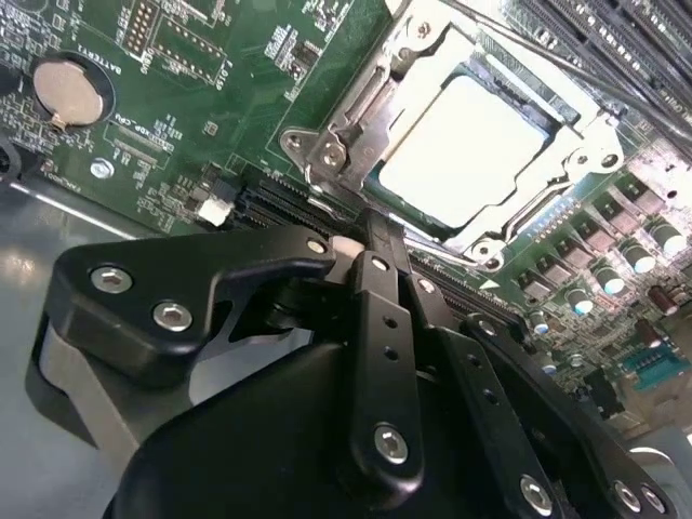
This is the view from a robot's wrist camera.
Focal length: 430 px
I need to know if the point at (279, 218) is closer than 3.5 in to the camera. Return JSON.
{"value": false}
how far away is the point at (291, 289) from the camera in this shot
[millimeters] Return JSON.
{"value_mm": 107}
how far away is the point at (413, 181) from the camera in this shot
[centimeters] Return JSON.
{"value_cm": 14.7}
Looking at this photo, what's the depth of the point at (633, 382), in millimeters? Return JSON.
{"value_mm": 220}
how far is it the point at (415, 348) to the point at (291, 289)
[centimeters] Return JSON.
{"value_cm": 3.4}
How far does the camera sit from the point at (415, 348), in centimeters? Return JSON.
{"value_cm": 10.6}
